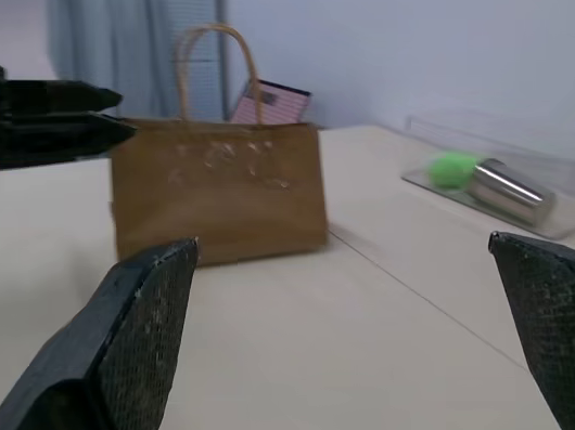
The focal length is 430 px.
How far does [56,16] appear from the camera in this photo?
1142 mm

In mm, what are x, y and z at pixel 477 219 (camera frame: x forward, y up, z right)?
(504, -5, 229)

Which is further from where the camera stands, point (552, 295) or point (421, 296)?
point (421, 296)

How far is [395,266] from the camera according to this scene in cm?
40.5

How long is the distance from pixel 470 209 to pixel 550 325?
0.486 metres

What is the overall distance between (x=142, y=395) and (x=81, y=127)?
245 millimetres

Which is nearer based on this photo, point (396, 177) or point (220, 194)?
point (220, 194)

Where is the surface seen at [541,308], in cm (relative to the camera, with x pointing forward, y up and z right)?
(7.9, -1.8, 4.8)

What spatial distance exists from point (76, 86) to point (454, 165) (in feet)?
1.375

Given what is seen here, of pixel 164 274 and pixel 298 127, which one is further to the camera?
pixel 298 127

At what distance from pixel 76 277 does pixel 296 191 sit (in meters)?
0.213

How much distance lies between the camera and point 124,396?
0.210 ft

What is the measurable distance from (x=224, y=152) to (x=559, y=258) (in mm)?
347

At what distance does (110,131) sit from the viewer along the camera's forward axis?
11.87 inches

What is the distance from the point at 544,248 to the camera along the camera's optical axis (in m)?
0.080

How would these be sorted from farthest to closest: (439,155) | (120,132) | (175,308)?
(439,155)
(120,132)
(175,308)

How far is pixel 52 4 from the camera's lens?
1.130 m

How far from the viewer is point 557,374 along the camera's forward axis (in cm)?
7.4

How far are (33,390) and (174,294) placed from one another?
3.2cm

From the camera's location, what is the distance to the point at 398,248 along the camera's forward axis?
43.7 cm

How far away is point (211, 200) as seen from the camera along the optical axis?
392 millimetres

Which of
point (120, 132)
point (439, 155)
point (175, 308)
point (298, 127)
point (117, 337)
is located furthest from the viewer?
point (439, 155)

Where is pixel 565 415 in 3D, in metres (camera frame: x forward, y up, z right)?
(0.072, -0.035, 0.048)
